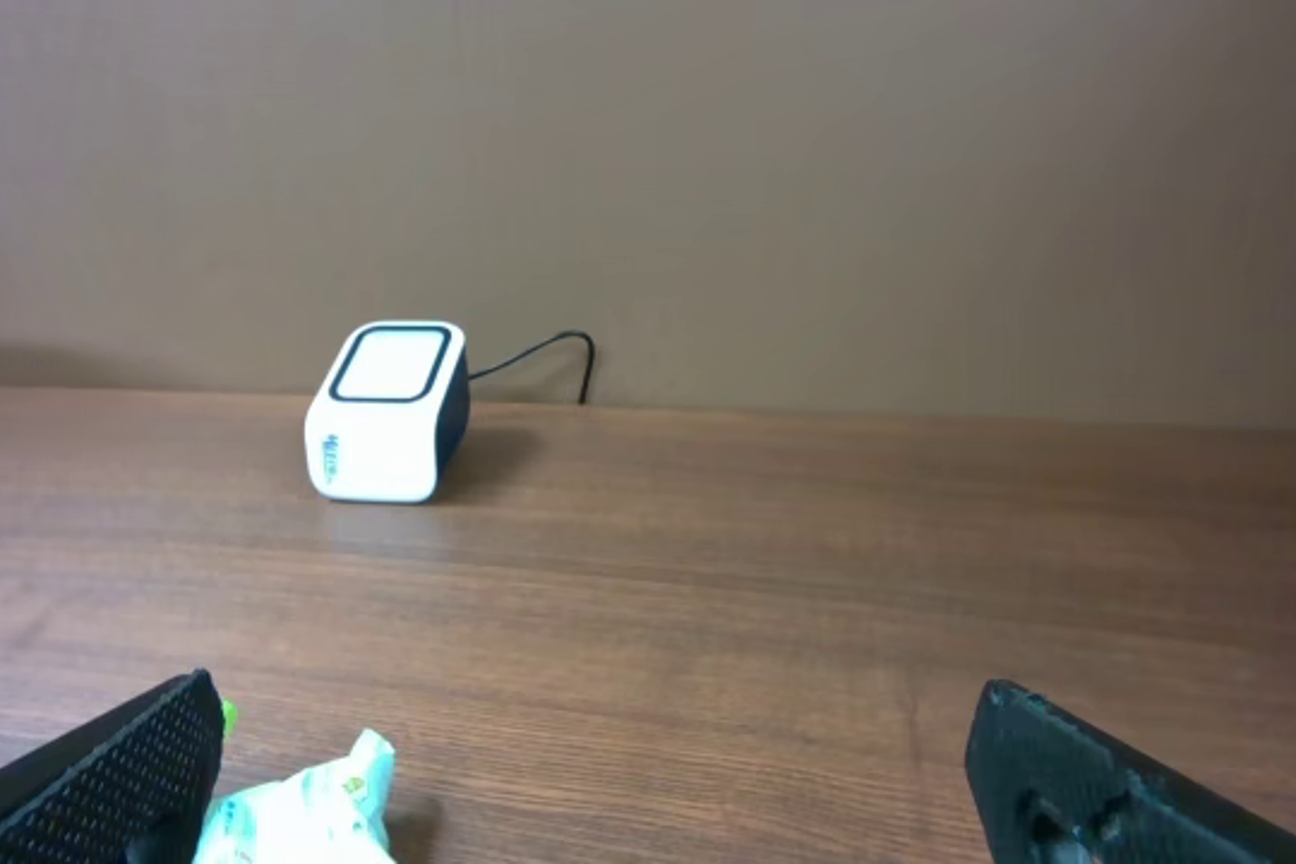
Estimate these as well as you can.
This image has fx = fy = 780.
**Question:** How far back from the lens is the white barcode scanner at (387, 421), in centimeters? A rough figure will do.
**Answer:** ~49 centimeters

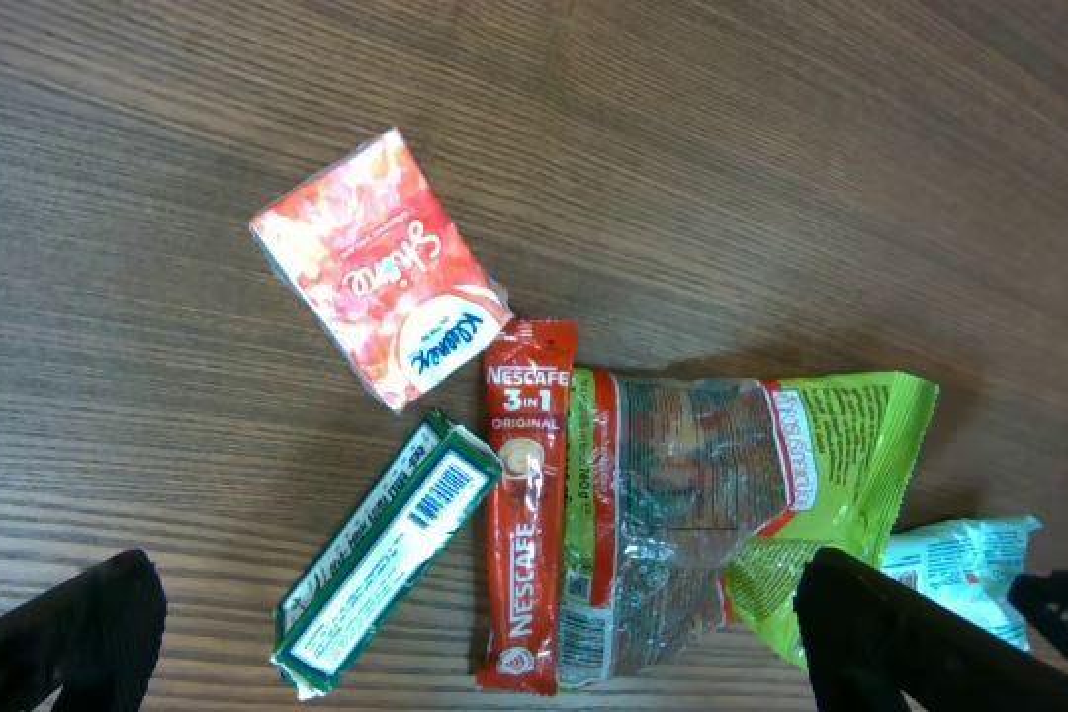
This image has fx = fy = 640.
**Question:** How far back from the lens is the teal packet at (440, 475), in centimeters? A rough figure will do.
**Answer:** ~21 centimeters

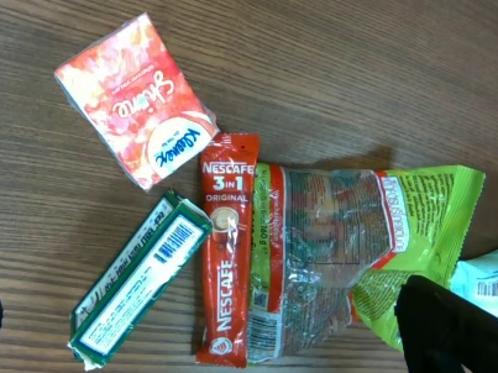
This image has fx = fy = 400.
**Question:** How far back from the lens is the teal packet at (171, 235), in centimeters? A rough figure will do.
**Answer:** ~21 centimeters

